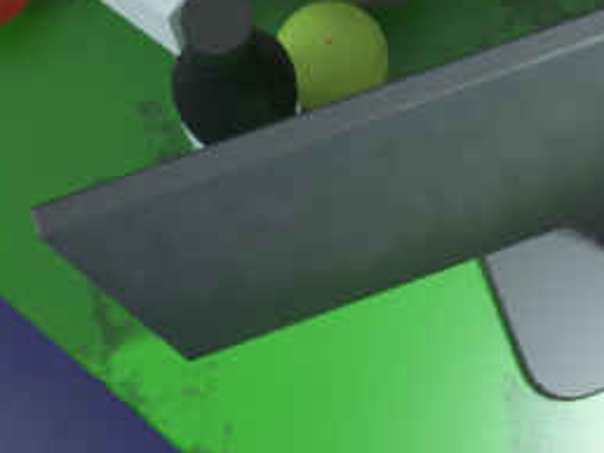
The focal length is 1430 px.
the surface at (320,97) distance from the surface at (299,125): 424 mm
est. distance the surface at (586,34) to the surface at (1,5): 504 mm
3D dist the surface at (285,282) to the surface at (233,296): 23 mm
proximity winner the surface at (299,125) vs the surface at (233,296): The surface at (299,125)
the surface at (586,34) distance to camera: 362 mm
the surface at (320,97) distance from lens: 781 mm
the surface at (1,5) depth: 800 mm
